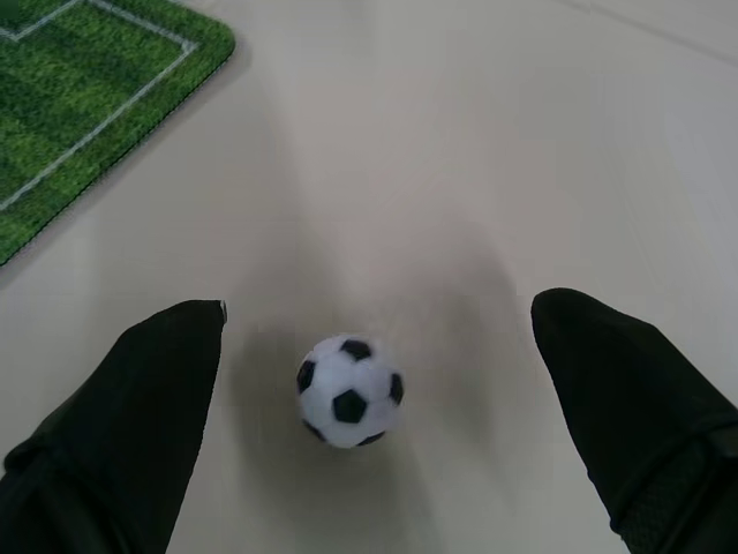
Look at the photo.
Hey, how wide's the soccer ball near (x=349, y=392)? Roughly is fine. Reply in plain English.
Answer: To fit around the soccer ball near (x=349, y=392), the fingers should spread 21 millimetres.
